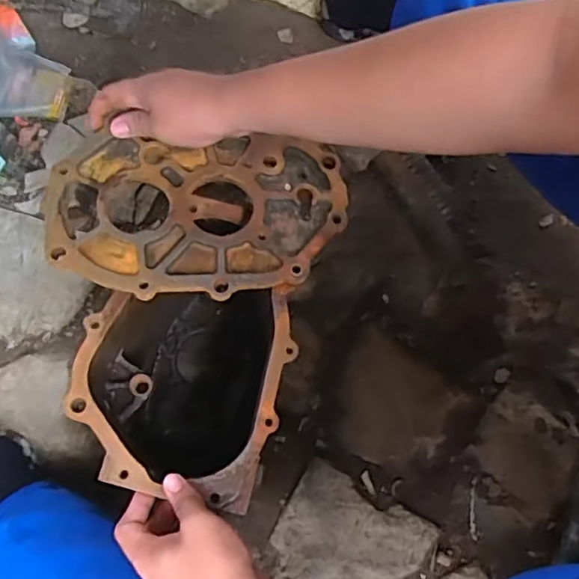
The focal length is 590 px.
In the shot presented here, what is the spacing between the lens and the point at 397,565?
2.366ft

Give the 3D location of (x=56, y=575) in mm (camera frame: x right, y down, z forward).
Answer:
(-212, 261, 541)

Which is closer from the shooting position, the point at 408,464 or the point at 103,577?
the point at 103,577

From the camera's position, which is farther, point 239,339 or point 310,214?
point 239,339

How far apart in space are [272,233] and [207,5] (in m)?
0.505

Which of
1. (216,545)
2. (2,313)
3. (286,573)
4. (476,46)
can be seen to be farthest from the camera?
(2,313)

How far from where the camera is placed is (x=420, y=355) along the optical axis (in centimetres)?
77.4

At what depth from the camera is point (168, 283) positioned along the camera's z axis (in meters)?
0.539

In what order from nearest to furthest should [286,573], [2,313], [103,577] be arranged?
[103,577]
[286,573]
[2,313]

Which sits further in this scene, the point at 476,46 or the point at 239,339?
the point at 239,339

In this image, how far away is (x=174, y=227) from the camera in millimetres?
554

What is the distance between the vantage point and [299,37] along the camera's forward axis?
0.903 m

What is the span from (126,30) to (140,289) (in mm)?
540

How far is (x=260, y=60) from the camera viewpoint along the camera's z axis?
0.912 metres

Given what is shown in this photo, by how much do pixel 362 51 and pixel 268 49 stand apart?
516mm

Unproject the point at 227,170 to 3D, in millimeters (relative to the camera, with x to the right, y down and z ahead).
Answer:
(-61, -116, 577)

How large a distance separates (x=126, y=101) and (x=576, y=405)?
2.143 ft

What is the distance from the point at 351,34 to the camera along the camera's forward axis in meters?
0.887

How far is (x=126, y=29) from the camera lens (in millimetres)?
893

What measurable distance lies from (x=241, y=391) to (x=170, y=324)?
0.129 metres

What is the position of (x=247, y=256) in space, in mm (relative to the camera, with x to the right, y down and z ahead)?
(-39, -32, 562)

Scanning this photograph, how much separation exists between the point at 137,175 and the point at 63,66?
0.417 metres

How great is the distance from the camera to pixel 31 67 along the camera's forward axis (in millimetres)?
862
